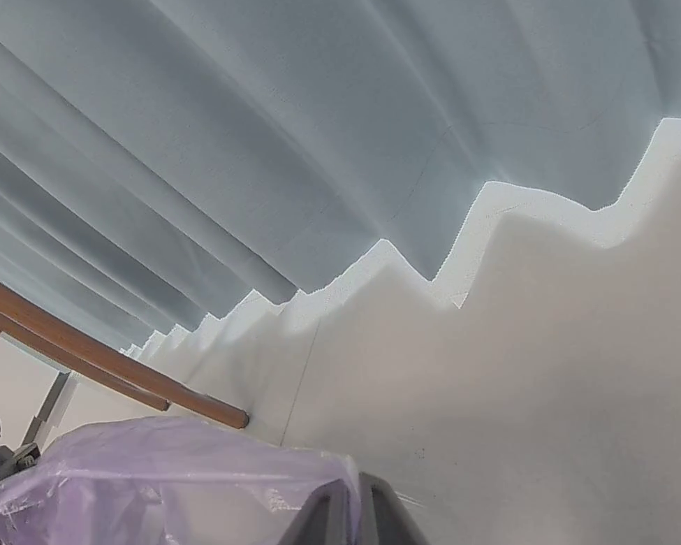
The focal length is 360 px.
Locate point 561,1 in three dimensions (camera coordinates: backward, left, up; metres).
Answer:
(-0.185, -0.146, 0.186)

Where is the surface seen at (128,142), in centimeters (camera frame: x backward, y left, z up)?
(-36.7, 24.0, 14.9)

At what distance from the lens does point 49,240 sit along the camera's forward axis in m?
0.687

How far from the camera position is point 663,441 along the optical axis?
0.164 metres

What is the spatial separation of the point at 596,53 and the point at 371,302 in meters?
0.360

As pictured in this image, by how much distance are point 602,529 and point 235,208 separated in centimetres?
46.2

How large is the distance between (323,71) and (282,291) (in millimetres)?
319

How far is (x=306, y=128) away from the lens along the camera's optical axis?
0.906 ft

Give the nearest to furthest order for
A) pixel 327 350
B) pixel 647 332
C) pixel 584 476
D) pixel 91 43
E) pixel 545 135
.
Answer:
1. pixel 584 476
2. pixel 647 332
3. pixel 545 135
4. pixel 91 43
5. pixel 327 350

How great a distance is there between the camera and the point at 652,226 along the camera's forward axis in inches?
10.03

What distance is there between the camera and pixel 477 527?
8.39 inches

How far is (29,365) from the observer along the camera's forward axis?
252.0 cm

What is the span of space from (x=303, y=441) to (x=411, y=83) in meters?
0.403

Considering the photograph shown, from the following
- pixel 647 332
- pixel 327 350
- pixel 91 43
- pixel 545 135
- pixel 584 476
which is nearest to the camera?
pixel 584 476

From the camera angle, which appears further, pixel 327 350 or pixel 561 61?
pixel 327 350

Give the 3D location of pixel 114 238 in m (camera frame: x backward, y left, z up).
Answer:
(-0.551, 0.379, 0.061)

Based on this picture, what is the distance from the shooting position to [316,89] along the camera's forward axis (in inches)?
10.94

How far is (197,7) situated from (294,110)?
10.8cm

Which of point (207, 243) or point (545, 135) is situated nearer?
point (545, 135)

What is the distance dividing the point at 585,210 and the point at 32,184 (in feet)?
2.728

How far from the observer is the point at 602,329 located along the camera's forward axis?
24.1cm

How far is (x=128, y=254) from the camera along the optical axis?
2.078ft

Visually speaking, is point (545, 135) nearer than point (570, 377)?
No
